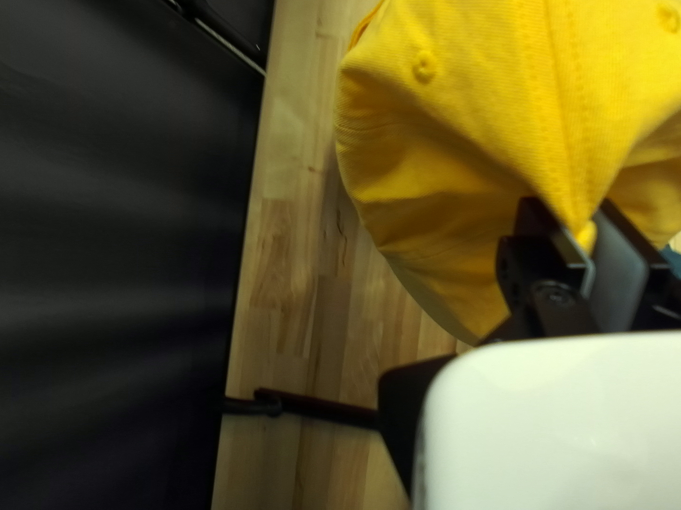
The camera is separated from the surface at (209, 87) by 65.3 centimetres.
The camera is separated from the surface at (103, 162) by 53.4 centimetres.
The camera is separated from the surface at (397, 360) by 61.8 centimetres.
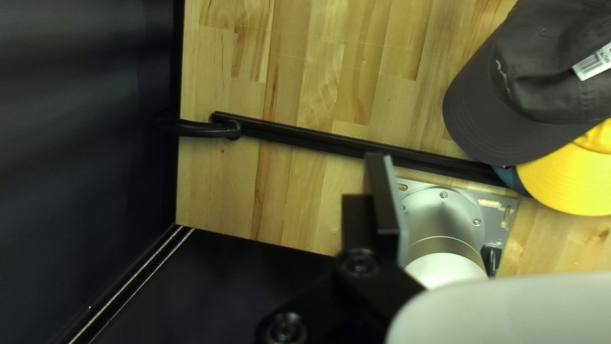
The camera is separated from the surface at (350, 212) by 12.6 centimetres.
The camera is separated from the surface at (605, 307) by 7.0 centimetres.
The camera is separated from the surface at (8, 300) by 58.9 centimetres.
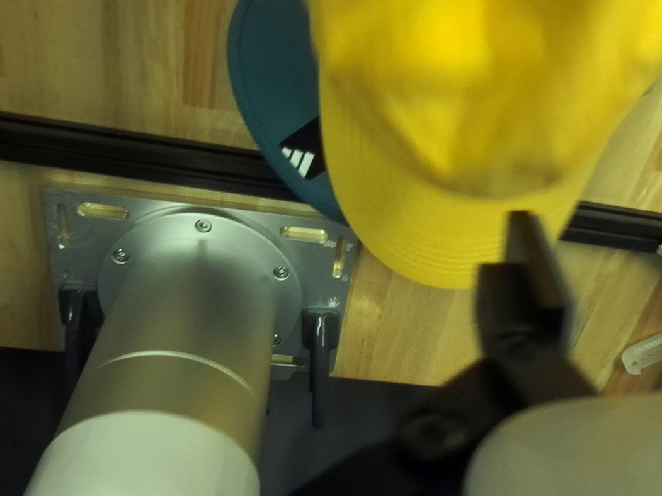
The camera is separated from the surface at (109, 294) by 42.9 centimetres.
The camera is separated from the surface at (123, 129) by 38.6 centimetres.
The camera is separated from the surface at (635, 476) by 6.5 centimetres.
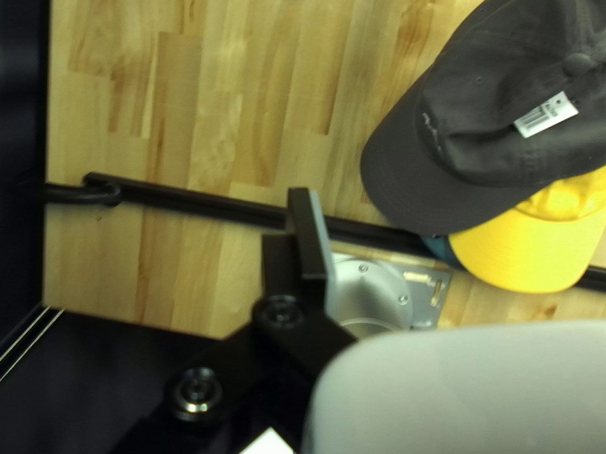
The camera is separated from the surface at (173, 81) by 55.6 centimetres.
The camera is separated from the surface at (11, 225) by 74.4 centimetres.
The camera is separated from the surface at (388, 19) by 53.8 centimetres.
